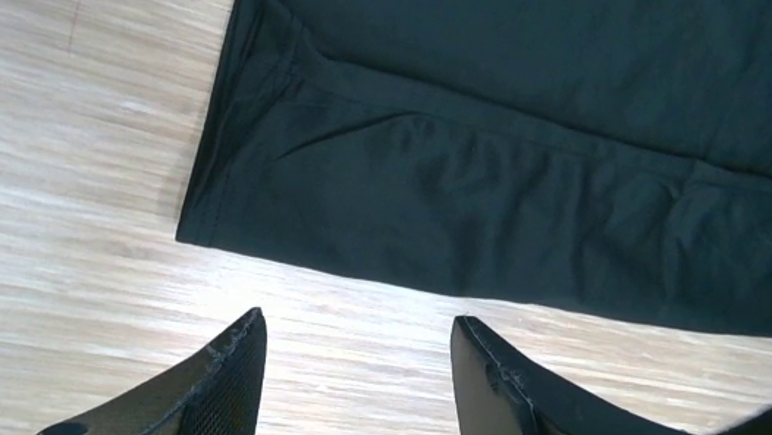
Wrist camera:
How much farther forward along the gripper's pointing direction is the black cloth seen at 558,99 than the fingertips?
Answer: 16.3 centimetres.
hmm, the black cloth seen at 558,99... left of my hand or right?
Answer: Right, I think.
